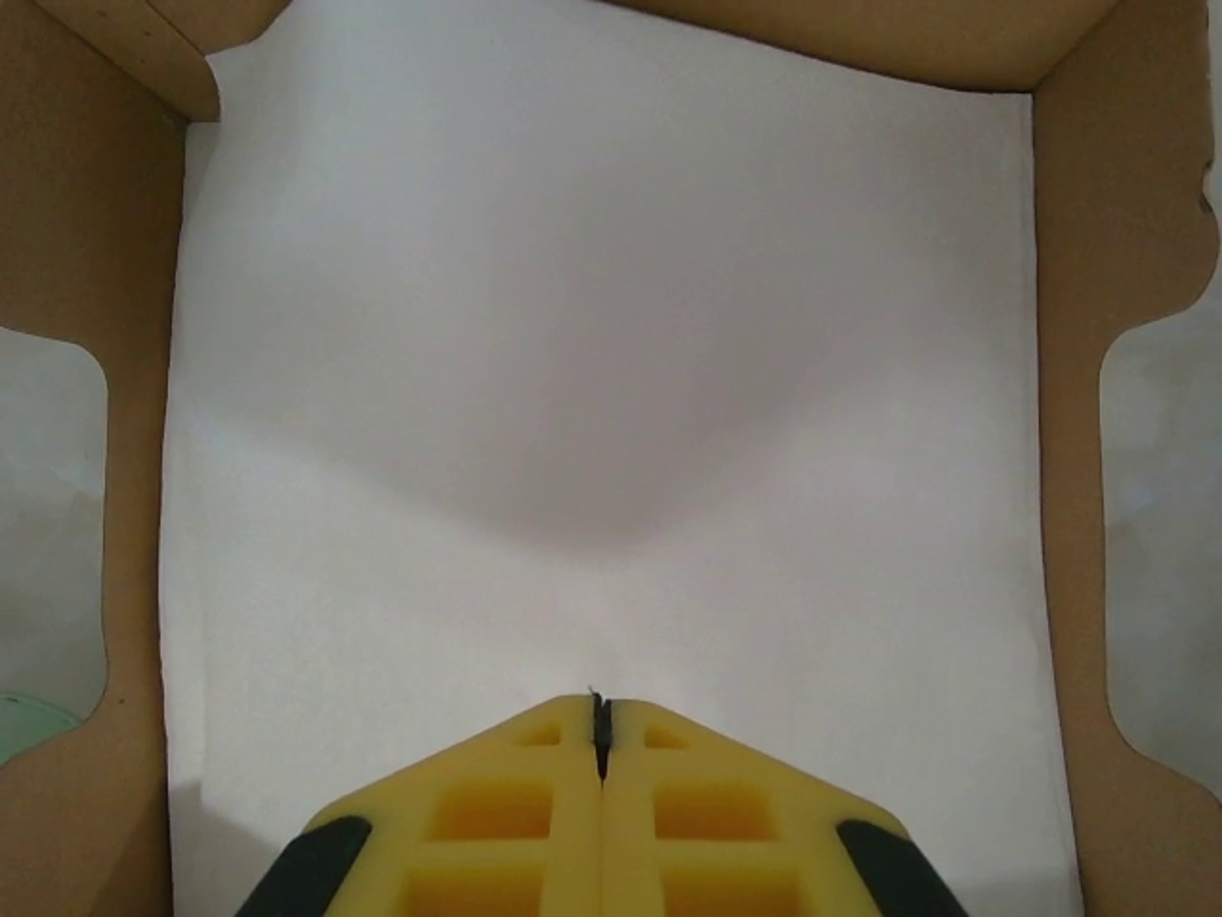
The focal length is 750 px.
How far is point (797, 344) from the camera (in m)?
0.168
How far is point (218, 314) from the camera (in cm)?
17.6
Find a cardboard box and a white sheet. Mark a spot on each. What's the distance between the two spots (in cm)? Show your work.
Cardboard box: at (100, 100), depth ≈ 15.5 cm
White sheet: at (604, 333), depth ≈ 17.1 cm
Offset across the image ≈ 11.5 cm
Depth offset = 17.1 − 15.5 = 1.6 cm
Total distance = √(offset across the image² + depth offset²) = √(11.5² + 1.6²) = 11.6 cm
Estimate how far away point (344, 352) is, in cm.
17.4
